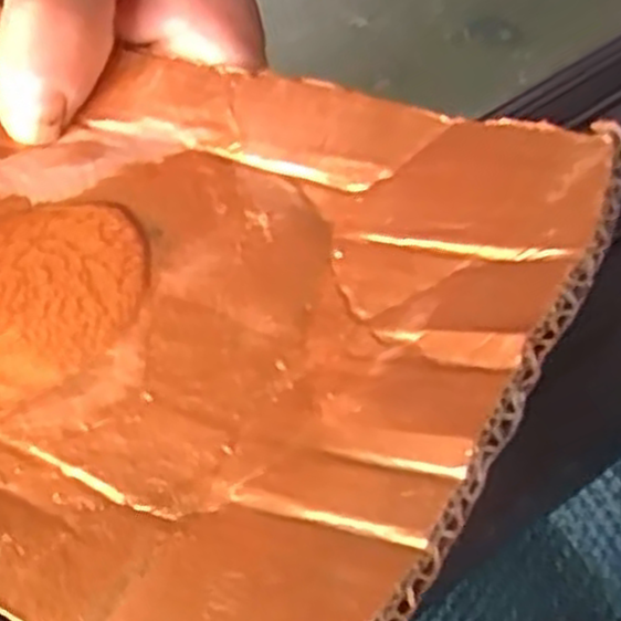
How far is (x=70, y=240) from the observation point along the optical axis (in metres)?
0.161

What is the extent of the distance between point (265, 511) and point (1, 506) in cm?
4.3

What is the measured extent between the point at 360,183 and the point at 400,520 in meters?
0.070

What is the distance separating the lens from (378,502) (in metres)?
0.113

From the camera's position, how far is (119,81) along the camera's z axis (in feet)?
0.613

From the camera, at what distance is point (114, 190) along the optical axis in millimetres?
170

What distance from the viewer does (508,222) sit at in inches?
5.55

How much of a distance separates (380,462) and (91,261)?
0.070 metres

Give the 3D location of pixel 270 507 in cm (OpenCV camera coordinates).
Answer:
(-0.6, 2.8, 12.0)

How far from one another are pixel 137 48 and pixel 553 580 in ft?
1.954

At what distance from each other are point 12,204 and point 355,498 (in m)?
0.099

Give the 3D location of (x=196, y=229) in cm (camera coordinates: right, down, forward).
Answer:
(-2.2, -1.5, 16.0)

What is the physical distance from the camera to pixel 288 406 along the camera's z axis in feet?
0.439

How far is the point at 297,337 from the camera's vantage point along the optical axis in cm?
14.2

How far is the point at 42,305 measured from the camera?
0.153m

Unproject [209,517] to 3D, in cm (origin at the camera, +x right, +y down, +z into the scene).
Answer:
(-1.5, 3.0, 12.3)

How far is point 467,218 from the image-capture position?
14.6 centimetres
